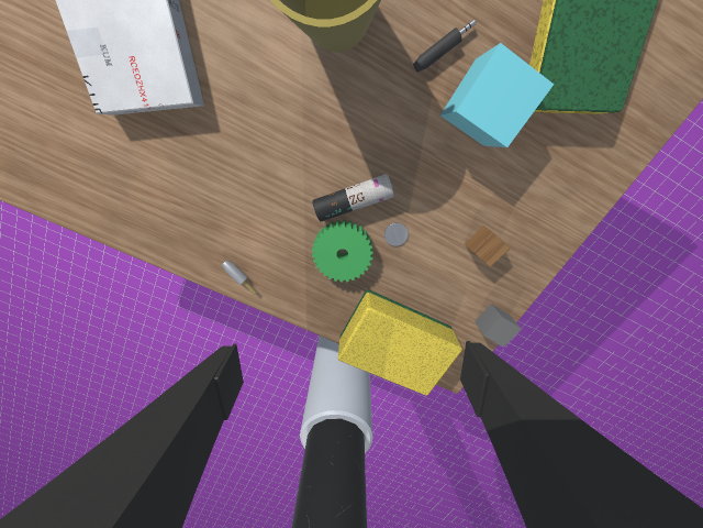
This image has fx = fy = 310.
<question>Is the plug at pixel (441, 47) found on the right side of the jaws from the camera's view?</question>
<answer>Yes.</answer>
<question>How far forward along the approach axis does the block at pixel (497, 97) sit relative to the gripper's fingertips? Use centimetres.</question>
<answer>14.9 centimetres.</answer>
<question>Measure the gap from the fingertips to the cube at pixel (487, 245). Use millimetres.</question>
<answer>211 millimetres.</answer>
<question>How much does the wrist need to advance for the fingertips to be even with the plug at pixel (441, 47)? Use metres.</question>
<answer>0.186 metres.</answer>
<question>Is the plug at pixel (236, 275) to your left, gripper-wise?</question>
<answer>Yes.</answer>
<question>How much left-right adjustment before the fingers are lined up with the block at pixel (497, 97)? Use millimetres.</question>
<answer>101 millimetres right.</answer>
